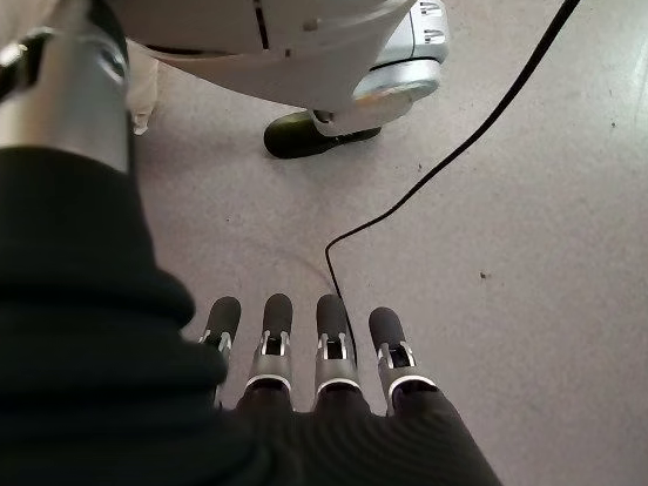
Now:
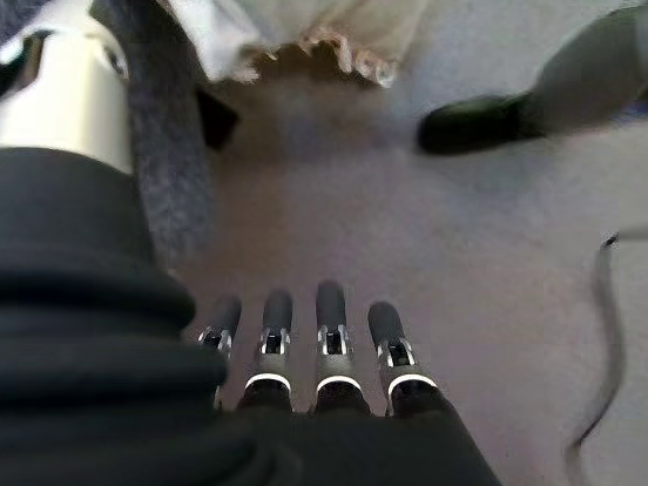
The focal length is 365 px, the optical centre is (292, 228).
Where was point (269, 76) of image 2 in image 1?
out of view
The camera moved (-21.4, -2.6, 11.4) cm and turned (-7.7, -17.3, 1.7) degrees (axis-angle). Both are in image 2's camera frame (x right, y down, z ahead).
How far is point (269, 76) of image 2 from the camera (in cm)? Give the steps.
Match in image 1: out of view, so can't triangulate
Depth ≈ 48.4 cm
